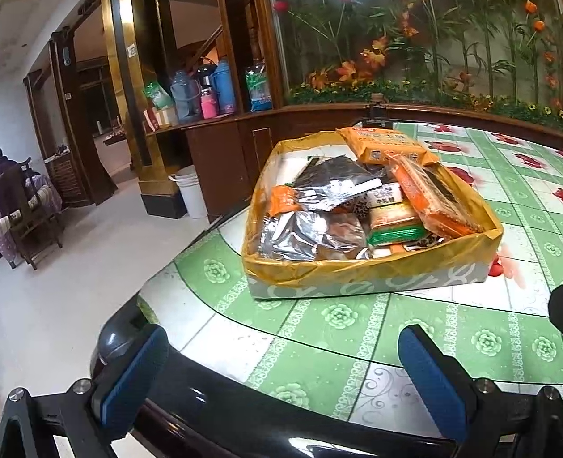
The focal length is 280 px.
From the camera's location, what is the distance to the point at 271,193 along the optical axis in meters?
0.29

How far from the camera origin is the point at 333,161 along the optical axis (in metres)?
0.25

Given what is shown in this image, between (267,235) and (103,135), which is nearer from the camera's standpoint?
(267,235)

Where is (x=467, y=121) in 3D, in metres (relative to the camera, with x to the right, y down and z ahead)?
(0.932, -0.561, 1.077)

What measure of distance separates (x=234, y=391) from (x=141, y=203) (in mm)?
2944

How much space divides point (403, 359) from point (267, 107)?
1.61 metres

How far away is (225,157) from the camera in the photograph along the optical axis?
5.292 feet

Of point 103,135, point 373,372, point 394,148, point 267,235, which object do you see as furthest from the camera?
point 103,135

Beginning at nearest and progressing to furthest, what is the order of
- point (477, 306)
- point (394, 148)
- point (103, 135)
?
point (477, 306) → point (394, 148) → point (103, 135)

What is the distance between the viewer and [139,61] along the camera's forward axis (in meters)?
1.56

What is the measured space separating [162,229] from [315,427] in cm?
217.6

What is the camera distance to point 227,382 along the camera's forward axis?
0.411 feet

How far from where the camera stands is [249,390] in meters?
0.12

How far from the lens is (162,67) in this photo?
1770 millimetres

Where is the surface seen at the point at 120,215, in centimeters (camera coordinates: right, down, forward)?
(-166.7, -16.5, 251.0)

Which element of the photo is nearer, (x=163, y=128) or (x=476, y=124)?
(x=476, y=124)

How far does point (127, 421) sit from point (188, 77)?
1865 mm

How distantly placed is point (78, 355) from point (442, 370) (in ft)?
5.19

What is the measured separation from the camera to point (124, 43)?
1.51 m

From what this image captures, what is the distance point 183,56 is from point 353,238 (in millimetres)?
2321

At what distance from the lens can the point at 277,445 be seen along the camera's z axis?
94 mm

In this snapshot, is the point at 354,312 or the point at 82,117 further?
the point at 82,117

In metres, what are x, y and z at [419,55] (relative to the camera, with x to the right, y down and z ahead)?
(0.703, -0.907, 1.076)
